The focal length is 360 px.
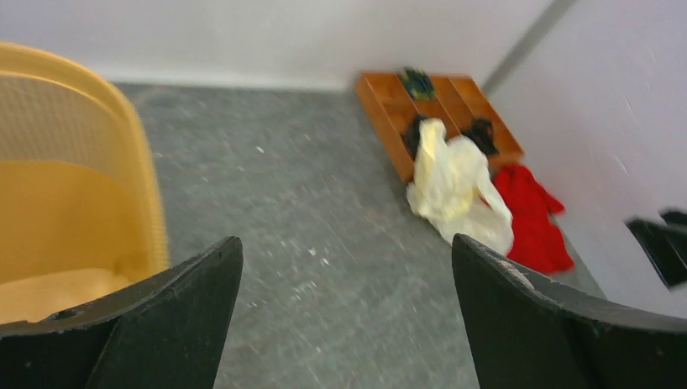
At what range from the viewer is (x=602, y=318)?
0.214 feet

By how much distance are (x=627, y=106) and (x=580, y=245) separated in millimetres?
308

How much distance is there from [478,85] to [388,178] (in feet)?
1.592

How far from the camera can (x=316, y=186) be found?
0.626m

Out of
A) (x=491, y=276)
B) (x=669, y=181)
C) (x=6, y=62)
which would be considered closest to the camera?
(x=491, y=276)

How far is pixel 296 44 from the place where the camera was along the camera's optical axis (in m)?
0.683

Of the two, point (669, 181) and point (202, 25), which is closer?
point (202, 25)

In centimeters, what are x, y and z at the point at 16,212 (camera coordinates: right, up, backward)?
(-28.8, -1.6, -32.2)

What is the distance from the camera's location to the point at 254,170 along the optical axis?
59.7 centimetres

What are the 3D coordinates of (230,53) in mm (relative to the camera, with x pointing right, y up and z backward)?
(-202, 253, -654)

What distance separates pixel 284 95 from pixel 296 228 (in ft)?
0.967

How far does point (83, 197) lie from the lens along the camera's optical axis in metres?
0.327

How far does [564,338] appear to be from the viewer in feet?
0.228

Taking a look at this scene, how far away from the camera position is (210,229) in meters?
0.516

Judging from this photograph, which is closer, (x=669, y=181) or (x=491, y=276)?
(x=491, y=276)

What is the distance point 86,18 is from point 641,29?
0.961 metres

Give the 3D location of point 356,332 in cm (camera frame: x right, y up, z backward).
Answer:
(1.8, -19.4, -50.9)

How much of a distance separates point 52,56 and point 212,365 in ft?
0.743

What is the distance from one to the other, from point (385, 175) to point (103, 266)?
0.469m

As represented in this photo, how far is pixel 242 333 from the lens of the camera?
45.6 centimetres

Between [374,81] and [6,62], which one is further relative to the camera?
[374,81]

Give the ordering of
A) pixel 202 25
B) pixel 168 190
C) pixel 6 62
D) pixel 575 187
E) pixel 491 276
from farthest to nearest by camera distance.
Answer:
pixel 575 187 → pixel 202 25 → pixel 168 190 → pixel 6 62 → pixel 491 276

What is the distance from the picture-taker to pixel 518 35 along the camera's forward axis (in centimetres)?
86.8
